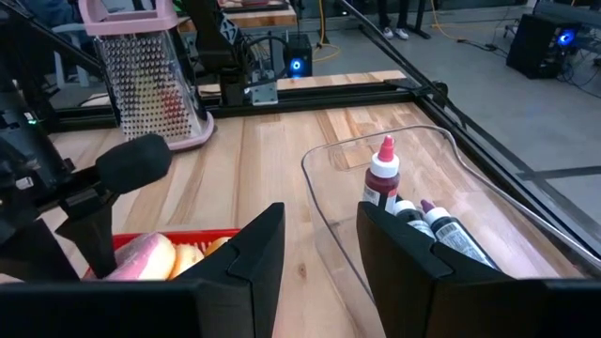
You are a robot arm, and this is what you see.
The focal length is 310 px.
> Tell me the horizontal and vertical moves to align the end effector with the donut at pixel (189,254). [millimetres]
left: 106, then down: 108
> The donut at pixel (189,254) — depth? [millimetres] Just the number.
266
